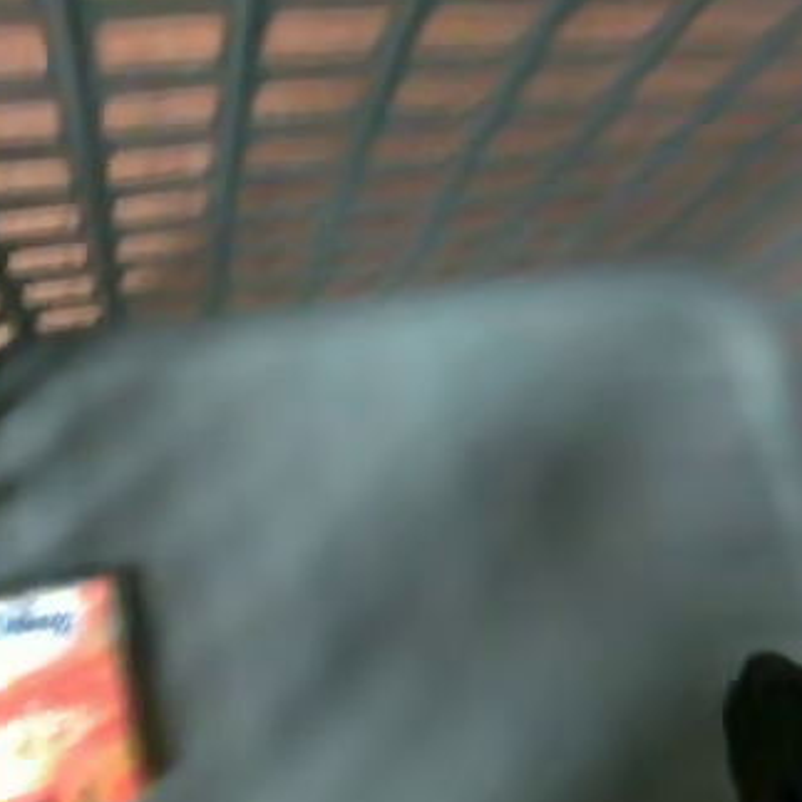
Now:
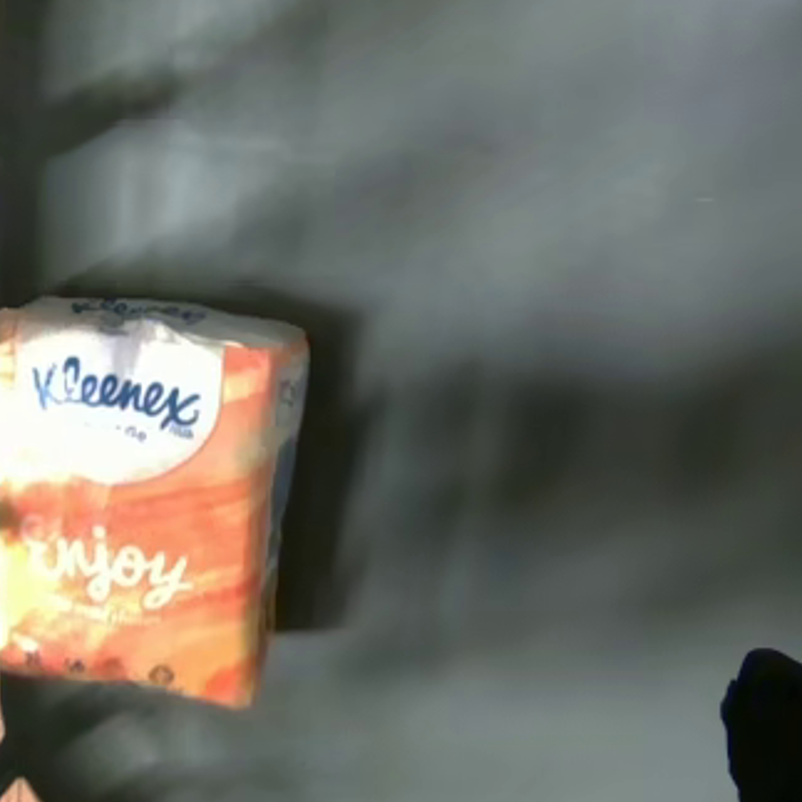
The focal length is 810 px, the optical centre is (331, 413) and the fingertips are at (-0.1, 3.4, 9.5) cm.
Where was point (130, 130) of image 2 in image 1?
out of view
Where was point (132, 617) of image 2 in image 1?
[59, 756]
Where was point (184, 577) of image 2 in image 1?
[87, 717]
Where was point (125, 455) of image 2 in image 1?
[40, 652]
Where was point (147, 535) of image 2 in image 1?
[60, 697]
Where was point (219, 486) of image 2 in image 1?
[94, 657]
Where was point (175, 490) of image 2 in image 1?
[71, 666]
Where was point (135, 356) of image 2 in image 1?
[33, 603]
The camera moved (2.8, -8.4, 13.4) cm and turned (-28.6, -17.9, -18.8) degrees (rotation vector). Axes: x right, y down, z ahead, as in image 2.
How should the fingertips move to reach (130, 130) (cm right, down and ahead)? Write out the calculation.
Match in image 1: out of view, so can't triangulate
Estimated depth ≈ 15.1 cm
Right of the camera = (x - centre x) * depth / focal length = (130 - 331) * 15.1 / 810 = -3.7 cm
Down from the camera = (y - centre y) * depth / focal length = (130 - 413) * 15.1 / 810 = -5.3 cm
From the fingertips = (right, down, depth) - fingertips = (-3.7, -5.3, 15.1) - (-0.1, 3.4, 9.5) = (-3.6, -8.7, 5.6) cm
Between the fingers? no
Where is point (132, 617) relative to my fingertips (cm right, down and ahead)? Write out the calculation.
Match in image 1: (59, 756)
Lens distortion: small
Corrected for the turn = (59, 756) rotated by (28.6, 17.9, 18.8) degrees = (308, 276)
Parallax in y = 276 - 617 = -341 px
Pixels from centre = 276 - 413 = -137 px
Depth = (focal length * move down - pixels from centre * move ahead) / parallax = (810 * (-8.4) - (-137) * 13.4) / (-341) = (-6804 - (-1835.8)) / (-341) = -4968.2 / (-341) = 14.6 cm
Right of the camera = (x - centre x) * depth / focal length = (132 - 331) * 14.6 / 810 = -3.6 cm
Down from the camera = (y - centre y) * depth / focal length = (617 - 413) * 14.6 / 810 = 3.7 cm
From the fingertips = (right, down, depth) - fingertips = (-3.6, 3.7, 14.6) - (-0.1, 3.4, 9.5) = (-3.5, 0.3, 5.1) cm
Between the fingers? no
